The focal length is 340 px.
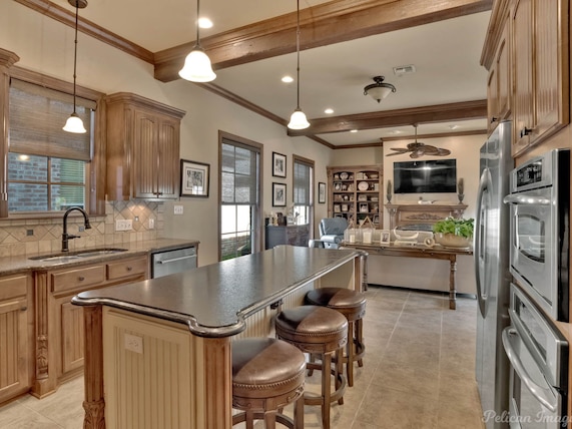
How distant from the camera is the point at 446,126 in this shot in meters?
7.64

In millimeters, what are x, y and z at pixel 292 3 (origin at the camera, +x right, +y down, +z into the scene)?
(48, -1821, 2915)

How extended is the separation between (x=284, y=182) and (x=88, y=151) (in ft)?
13.5

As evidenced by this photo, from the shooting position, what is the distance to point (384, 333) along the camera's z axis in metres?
3.68

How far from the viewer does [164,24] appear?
10.4 ft

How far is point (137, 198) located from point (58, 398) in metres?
1.81

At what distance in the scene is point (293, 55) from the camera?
3891mm

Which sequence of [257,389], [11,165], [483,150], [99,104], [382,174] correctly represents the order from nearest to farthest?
[257,389] < [483,150] < [11,165] < [99,104] < [382,174]

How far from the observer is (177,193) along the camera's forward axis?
3857 millimetres

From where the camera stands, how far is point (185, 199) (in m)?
4.26

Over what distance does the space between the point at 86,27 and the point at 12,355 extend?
285 cm

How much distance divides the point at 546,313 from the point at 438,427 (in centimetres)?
145

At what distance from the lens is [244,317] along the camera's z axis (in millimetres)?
1264

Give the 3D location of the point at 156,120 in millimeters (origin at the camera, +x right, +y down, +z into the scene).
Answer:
(-1375, -994, 3522)

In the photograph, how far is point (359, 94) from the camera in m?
5.29

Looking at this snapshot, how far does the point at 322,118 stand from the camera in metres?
6.73

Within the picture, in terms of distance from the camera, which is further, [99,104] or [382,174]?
[382,174]

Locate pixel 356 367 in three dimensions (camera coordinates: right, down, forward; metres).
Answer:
(0.60, 1.31, 2.92)

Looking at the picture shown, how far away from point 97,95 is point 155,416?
9.84 feet

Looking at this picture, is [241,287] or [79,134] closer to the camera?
[241,287]

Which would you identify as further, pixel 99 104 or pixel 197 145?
pixel 197 145

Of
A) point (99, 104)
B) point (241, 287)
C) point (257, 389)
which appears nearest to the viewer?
point (257, 389)

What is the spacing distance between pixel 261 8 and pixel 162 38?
117 centimetres
